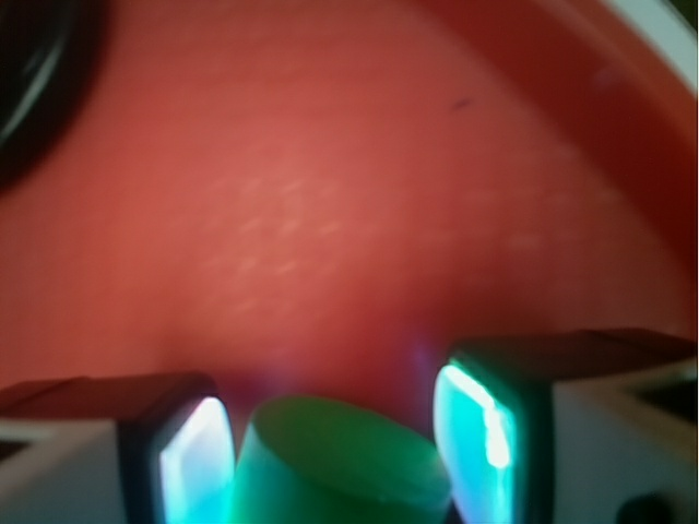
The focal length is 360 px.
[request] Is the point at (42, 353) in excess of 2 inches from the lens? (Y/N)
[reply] Y
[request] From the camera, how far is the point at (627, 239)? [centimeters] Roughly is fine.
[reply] about 7 centimeters
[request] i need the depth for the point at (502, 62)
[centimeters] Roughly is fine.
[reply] about 8 centimeters
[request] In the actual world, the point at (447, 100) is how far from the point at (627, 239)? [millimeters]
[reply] about 50 millimeters
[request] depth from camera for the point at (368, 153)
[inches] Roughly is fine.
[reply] about 3 inches
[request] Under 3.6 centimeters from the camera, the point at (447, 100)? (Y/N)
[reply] N
